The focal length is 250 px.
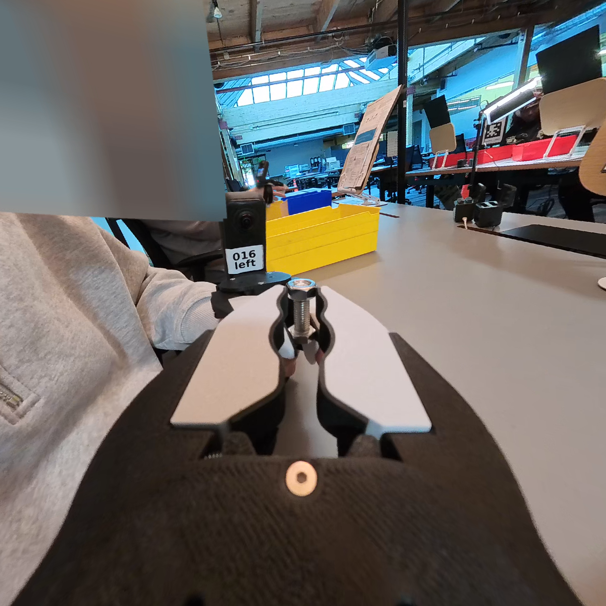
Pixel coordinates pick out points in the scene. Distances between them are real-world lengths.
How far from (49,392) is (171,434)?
0.660 feet

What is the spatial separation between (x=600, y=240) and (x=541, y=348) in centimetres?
40.0

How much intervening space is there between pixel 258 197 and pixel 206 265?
937 millimetres

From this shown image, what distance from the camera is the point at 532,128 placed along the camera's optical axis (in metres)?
2.410

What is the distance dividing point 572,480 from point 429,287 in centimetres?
30.5

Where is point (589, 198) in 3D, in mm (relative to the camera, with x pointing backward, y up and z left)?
(-1566, 645, -1765)

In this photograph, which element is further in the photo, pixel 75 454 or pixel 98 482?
pixel 75 454

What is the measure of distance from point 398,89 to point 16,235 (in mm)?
1403

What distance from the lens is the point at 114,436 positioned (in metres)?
0.061

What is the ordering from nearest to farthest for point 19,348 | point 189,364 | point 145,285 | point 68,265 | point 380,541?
point 380,541 → point 189,364 → point 19,348 → point 68,265 → point 145,285

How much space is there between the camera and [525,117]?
7.940ft

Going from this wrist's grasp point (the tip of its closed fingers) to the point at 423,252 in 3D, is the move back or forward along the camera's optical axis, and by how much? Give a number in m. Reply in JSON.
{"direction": "forward", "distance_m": 0.437}

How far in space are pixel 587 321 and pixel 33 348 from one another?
0.537 m

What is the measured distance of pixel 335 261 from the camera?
0.619 m

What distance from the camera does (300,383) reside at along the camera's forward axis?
0.289 metres

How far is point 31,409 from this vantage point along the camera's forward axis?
0.171 meters

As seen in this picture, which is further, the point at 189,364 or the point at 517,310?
the point at 517,310

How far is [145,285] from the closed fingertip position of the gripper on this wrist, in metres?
0.335

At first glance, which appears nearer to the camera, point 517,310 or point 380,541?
point 380,541

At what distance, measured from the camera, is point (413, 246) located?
2.055ft

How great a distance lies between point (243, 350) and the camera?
86mm

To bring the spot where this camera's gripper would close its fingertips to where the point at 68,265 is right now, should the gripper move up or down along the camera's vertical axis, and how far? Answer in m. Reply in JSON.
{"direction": "up", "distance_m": 0.030}

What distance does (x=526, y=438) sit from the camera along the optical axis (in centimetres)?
19.5

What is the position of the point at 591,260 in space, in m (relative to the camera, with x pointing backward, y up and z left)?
(-0.415, 0.069, -0.472)

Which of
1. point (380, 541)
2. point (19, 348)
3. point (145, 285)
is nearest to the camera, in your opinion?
point (380, 541)

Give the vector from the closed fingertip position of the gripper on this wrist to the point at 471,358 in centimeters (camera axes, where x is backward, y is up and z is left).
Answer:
(-13.2, -6.7, -18.4)

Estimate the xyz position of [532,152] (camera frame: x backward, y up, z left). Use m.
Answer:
(-1.774, 1.047, -1.605)
